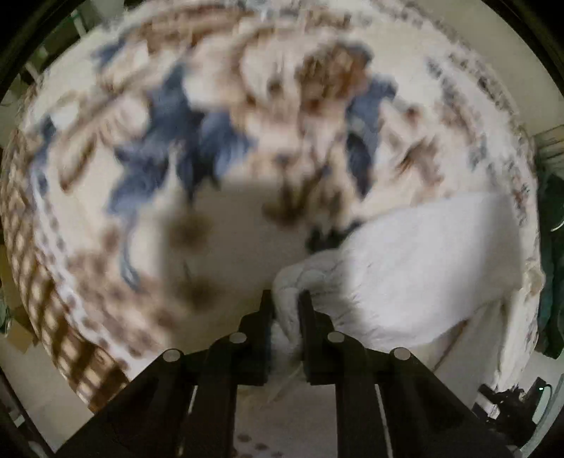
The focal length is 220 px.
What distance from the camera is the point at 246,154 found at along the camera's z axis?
0.435 ft

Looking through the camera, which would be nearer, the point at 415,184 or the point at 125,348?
the point at 125,348

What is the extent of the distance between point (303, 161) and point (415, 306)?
0.15m

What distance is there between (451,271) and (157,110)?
11.24 inches

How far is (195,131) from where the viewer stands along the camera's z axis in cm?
12.6

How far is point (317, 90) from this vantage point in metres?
0.15

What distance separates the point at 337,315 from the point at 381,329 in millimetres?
46

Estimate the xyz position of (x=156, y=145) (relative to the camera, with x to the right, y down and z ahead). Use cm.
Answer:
(-8.5, -6.2, 11.9)

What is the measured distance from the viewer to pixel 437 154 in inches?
6.97

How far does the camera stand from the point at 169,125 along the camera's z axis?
4.80 inches

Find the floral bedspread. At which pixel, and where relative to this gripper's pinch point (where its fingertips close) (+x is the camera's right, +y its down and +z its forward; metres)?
(176, 148), offset (-0.070, -0.094, -0.008)

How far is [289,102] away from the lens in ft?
0.47

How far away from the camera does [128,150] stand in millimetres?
114

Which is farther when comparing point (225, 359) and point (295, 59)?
point (295, 59)

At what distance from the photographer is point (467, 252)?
0.542ft

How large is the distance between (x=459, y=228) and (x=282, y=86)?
0.692 feet

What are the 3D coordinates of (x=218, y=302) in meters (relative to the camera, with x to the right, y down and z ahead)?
(-0.038, 0.039, 0.122)

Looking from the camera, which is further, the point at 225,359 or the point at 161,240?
the point at 161,240
